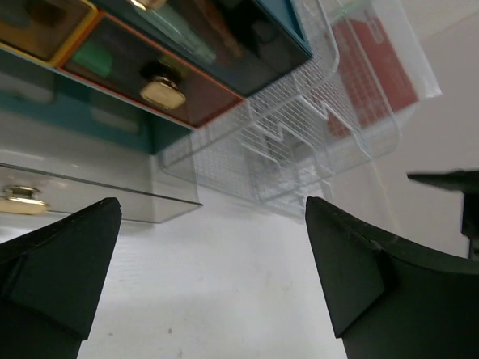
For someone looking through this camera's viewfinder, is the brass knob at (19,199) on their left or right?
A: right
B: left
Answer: B
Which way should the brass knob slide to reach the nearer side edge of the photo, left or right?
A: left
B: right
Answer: A
